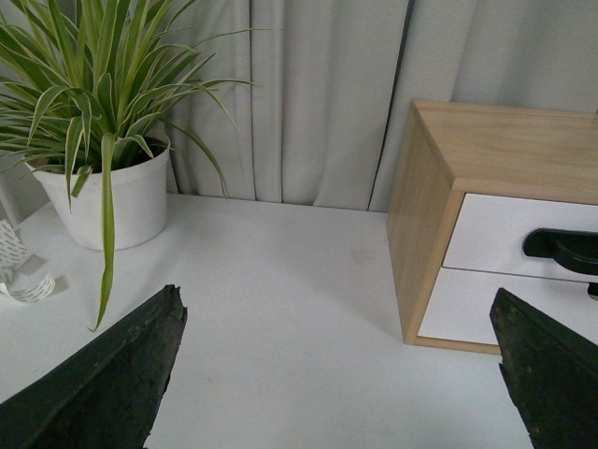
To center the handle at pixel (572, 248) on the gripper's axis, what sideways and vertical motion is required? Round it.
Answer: It's 22 centimeters right and 10 centimeters down.
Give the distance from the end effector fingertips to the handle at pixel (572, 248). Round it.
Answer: I estimate 30 centimeters.
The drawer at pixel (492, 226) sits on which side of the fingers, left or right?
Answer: From what I can see, right.
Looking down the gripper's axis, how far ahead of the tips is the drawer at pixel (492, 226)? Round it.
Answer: About 20 centimeters along the axis.
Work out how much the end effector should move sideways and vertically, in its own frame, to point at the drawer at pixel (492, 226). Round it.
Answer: Go 16 centimeters right and 9 centimeters down.
